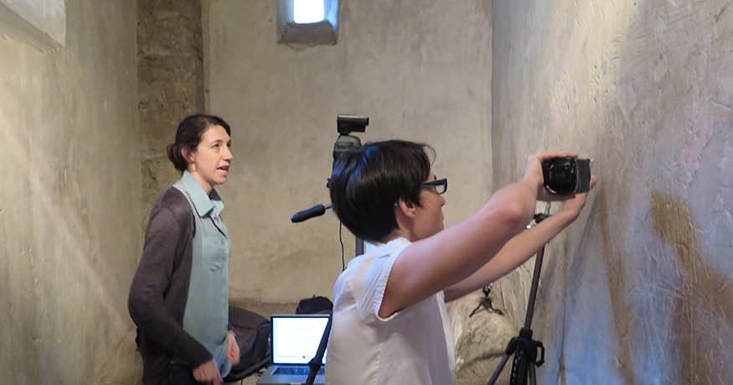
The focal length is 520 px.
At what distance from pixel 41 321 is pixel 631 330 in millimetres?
2089

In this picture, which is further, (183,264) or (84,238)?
(84,238)

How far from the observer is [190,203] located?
1588mm

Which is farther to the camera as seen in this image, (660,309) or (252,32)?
(252,32)

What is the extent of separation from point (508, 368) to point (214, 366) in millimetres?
1477

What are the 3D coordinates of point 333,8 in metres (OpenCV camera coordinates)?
(-0.22, -1.21, 3.43)

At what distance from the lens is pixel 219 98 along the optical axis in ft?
11.7

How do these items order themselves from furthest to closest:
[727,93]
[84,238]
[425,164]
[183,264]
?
[84,238]
[183,264]
[425,164]
[727,93]

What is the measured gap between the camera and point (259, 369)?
2.87 metres

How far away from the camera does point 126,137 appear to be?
3.07 metres

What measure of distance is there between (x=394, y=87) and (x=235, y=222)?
1.41 m

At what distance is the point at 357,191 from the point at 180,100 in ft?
8.79

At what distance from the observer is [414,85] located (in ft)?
11.3

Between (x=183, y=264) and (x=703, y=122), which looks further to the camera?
(x=183, y=264)

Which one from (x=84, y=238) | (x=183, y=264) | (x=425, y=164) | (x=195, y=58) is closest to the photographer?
(x=425, y=164)

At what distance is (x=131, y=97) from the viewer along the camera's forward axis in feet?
10.3

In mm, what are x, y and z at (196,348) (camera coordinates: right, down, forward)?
(-479, 439, 1470)

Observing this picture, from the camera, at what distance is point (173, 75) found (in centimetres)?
328

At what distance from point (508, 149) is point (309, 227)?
146cm

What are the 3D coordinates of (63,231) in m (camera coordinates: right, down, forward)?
(-1.32, 0.17, 2.27)

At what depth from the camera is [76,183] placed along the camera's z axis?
242 cm

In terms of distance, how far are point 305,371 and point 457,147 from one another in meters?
1.77

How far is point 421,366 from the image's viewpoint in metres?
0.94
